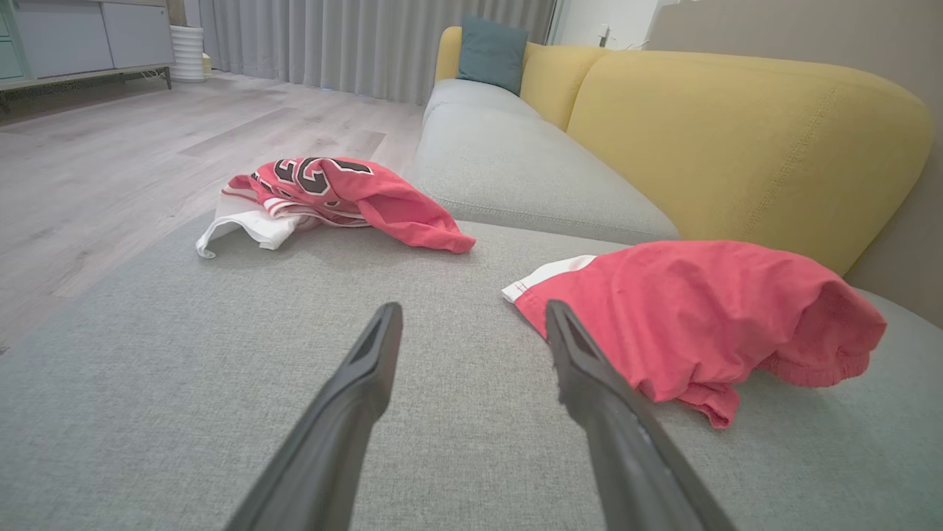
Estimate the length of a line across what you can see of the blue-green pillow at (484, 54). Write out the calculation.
Physical size ≈ 44.0 cm
Edge pixels: (460, 51), (522, 59)
Size in the image = √((522 − 460)² + (59 − 51)²) = 63 px
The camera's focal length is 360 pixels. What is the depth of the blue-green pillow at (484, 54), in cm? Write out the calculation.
Distance = focal length × physical size / size in the image = 360 × 44.0 / 63 = 251.4 cm
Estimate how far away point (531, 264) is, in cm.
38.3
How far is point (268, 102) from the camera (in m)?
2.47
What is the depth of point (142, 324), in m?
0.24
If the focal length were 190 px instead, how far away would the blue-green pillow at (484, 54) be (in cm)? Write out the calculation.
Distance = focal length × physical size / size in the image = 190 × 44.0 / 63 = 132.7 cm
